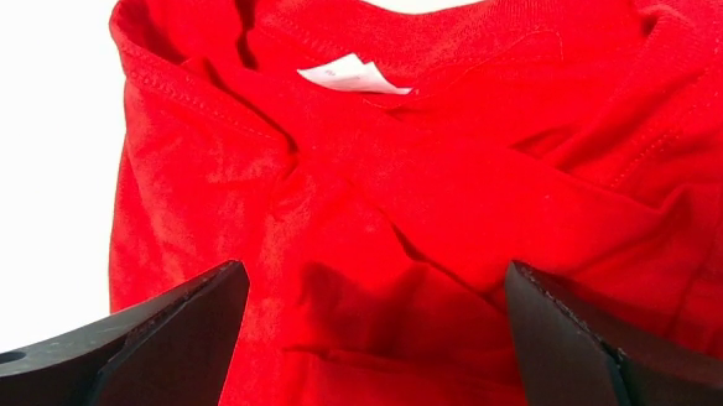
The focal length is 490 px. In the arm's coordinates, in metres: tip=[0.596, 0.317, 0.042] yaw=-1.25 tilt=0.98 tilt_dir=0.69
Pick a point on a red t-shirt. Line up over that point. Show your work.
Red t-shirt: at (589, 131)
Going straight down, the gripper lands at: (380, 273)
Error right in the picture ≈ 0.060 m
Error up in the picture ≈ 0.041 m
Picture right, in the arm's axes = (cos(yaw), sin(yaw)) = (cos(-1.25), sin(-1.25)) = (0.315, -0.949)
Picture up, in the arm's axes = (-sin(yaw), cos(yaw)) = (0.949, 0.315)
Move = error right × picture right + error up × picture up = 0.060 × (0.315, -0.949) + 0.041 × (0.949, 0.315) = (0.058, -0.044) m
Goal = tip + move = (0.596, 0.317) + (0.058, -0.044) = (0.654, 0.273) m
Length of the move = √(0.058² + (-0.044)²) = 0.073 m
Lined up already (within 0.02 m)? 0.073 ≥ 0.02, so no
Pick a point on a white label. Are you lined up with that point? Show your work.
White label: at (344, 73)
Going straight down, the gripper lands at: (380, 273)
Error right in the picture ≈ -0.022 m
Error up in the picture ≈ 0.068 m
Picture right, in the arm's axes = (cos(yaw), sin(yaw)) = (cos(-1.25), sin(-1.25)) = (0.315, -0.949)
Picture up, in the arm's axes = (-sin(yaw), cos(yaw)) = (0.949, 0.315)
Move = error right × picture right + error up × picture up = -0.022 × (0.315, -0.949) + 0.068 × (0.949, 0.315) = (0.058, 0.042) m
Goal = tip + move = (0.596, 0.317) + (0.058, 0.042) = (0.654, 0.359) m
Length of the move = √(0.058² + 0.042²) = 0.072 m
Lined up (within 0.02 m)? 0.072 ≥ 0.02, so no
